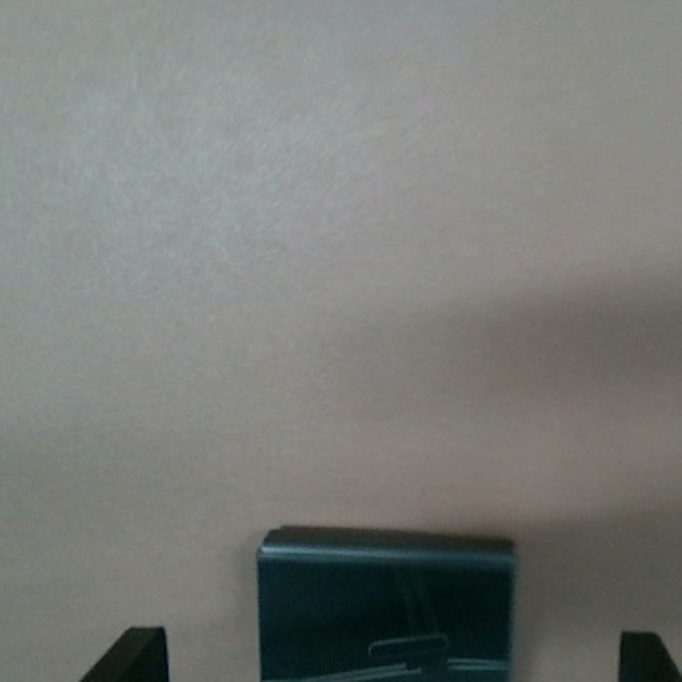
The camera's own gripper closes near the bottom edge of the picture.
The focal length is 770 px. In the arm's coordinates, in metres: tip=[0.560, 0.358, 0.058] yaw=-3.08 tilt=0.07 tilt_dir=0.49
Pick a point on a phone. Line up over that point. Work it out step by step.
Phone: pixel (387, 667)
Going straight down, the gripper lands at: (421, 563)
Gap right in the picture ≈ -0.011 m
Gap up in the picture ≈ -0.031 m
Picture right, in the arm's axes = (cos(yaw), sin(yaw)) = (cos(-3.08), sin(-3.08)) = (-0.998, -0.062)
Picture up, in the arm's axes = (-sin(yaw), cos(yaw)) = (0.062, -0.998)
Move = gap right × picture right + gap up × picture up = -0.011 × (-0.998, -0.062) + (-0.031) × (0.062, -0.998) = (0.009, 0.032) m
New position = tip + move = (0.560, 0.358) + (0.009, 0.032) = (0.569, 0.390) m
Length of the move = √(0.009² + 0.032²) = 0.033 m
Lined up before the move (within 0.02 m)? 0.033 ≥ 0.02, so no
